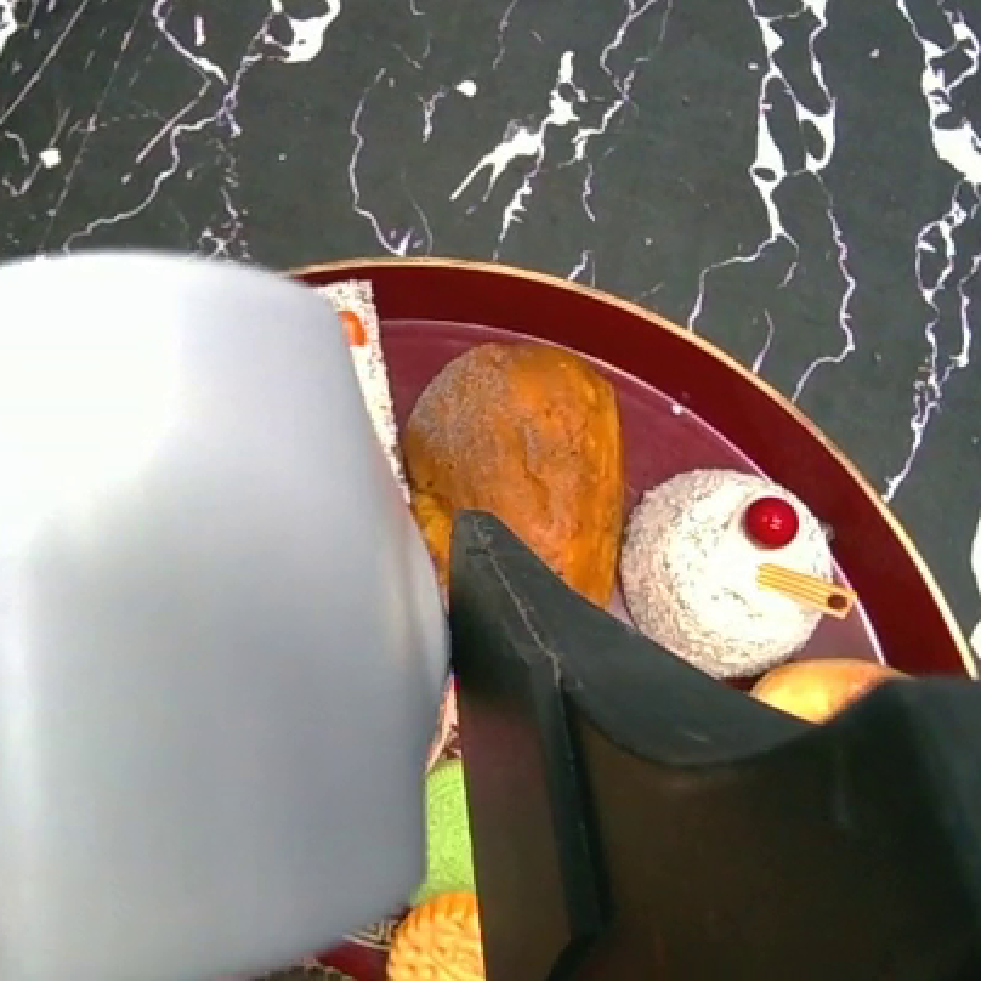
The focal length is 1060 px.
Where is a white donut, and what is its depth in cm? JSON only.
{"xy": [727, 627], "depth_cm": 26.6}
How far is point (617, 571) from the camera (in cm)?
29.5
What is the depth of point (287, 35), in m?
0.347
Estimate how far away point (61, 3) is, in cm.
35.4
